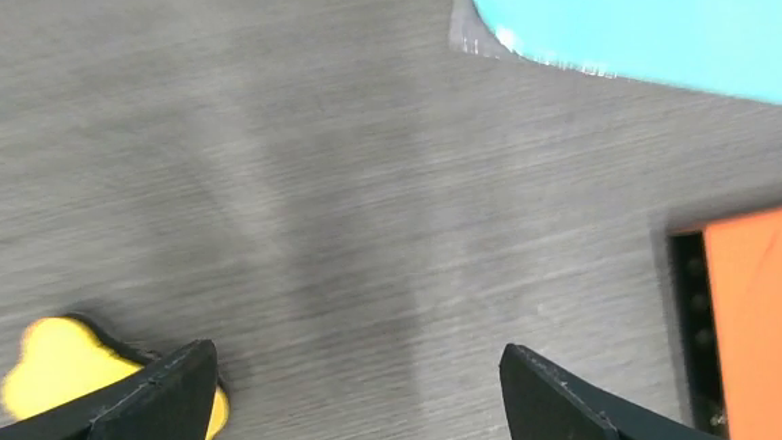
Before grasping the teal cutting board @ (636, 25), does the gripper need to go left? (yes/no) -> No.
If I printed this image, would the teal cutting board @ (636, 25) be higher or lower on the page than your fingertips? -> Higher.
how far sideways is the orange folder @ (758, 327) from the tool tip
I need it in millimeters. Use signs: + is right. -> 154
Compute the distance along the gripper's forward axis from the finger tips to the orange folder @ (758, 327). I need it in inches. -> 1.5
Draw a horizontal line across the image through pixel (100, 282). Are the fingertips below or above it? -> Below.
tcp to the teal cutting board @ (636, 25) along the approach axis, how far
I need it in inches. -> 5.1
